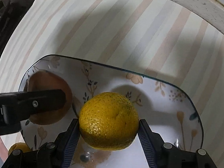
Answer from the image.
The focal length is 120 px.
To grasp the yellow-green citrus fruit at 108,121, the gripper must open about two inches.
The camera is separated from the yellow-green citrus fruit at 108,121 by four inches.
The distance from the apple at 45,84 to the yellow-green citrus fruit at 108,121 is three inches.
